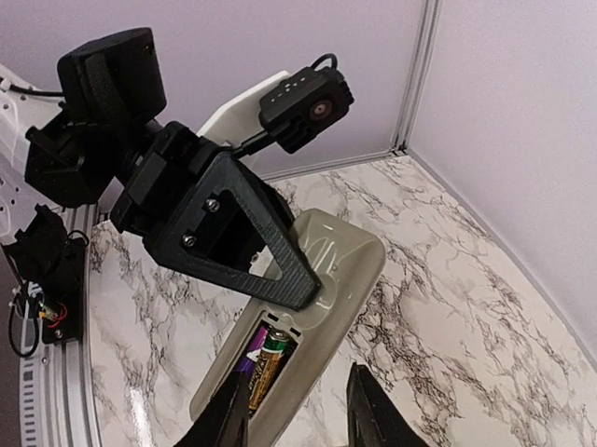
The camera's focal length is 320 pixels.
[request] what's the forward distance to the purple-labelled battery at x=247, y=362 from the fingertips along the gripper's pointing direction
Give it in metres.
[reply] 0.035 metres.
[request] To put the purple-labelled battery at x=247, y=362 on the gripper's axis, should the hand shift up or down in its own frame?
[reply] Down.
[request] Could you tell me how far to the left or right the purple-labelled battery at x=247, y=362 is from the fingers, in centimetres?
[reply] Left 2.3 centimetres.
